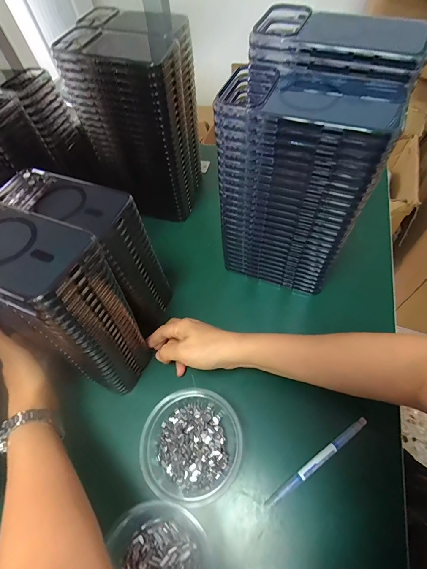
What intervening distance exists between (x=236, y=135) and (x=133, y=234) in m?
0.151

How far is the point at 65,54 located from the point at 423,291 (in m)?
1.233

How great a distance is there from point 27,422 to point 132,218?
0.235m

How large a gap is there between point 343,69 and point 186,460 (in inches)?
17.36

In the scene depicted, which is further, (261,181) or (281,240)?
(281,240)

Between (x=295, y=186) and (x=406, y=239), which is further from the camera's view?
(x=406, y=239)

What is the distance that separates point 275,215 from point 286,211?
0.017 metres

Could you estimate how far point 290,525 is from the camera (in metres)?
0.323

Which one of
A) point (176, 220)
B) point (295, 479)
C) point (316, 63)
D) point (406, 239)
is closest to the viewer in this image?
point (316, 63)

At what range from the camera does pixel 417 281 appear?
49.33 inches

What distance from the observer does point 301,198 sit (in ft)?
1.022

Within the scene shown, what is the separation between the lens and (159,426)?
0.363m

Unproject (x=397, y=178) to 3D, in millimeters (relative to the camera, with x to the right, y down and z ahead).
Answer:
(765, -442, 1178)

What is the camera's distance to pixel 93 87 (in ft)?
1.267

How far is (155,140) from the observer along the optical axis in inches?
16.81

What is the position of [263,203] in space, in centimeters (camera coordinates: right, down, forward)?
(6.0, -9.7, 34.1)

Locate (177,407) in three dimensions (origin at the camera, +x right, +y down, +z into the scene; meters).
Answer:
(-0.045, 0.155, 0.374)

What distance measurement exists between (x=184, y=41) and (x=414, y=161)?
43.70 inches

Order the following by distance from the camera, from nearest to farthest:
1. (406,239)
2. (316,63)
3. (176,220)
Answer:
(316,63) < (176,220) < (406,239)

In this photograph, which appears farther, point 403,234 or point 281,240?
point 403,234

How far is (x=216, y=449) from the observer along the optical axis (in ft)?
1.141

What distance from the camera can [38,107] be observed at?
492 millimetres

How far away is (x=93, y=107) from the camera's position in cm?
41.4
